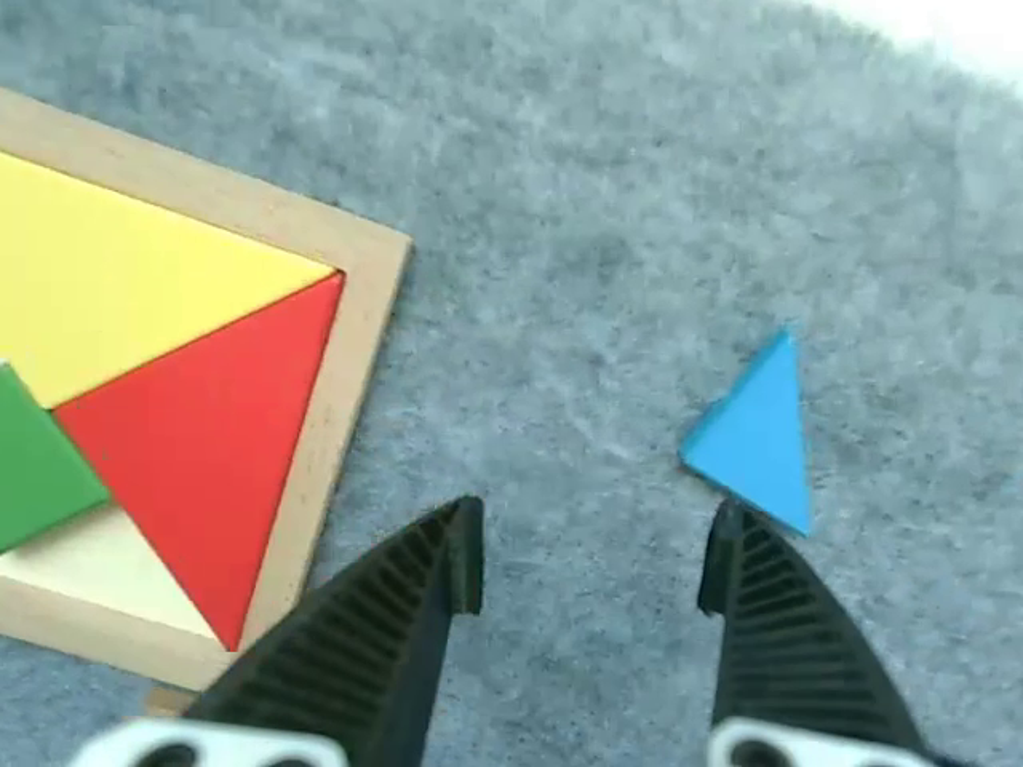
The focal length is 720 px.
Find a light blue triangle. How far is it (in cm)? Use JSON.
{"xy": [760, 440], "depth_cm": 14.9}
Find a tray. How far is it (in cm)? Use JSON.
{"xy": [360, 392], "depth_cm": 14.5}
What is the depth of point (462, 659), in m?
0.177
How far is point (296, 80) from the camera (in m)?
0.136
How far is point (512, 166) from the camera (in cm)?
13.9
